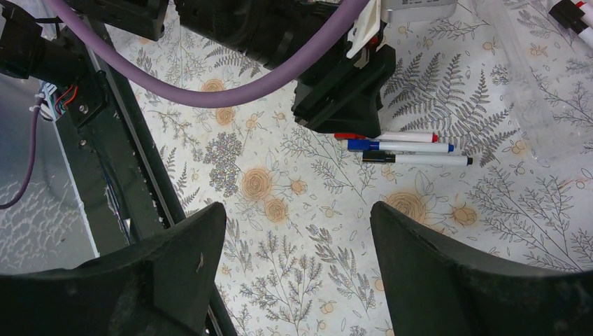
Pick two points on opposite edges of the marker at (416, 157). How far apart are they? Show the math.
Actual size ≈ 10.3 cm
Opposite edges: (363, 156), (472, 160)
Apparent size = √((472 − 363)² + (160 − 156)²) = 109 px
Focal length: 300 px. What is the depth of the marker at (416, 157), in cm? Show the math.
Distance = focal length × actual size ÷ apparent size = 300 × 10.3 ÷ 109 = 28.3 cm
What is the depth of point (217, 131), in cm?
40.1
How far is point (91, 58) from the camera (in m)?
0.503
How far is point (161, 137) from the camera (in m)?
0.433
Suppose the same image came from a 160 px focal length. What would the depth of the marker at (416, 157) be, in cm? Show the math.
Distance = focal length × actual size ÷ apparent size = 160 × 10.3 ÷ 109 = 15.1 cm
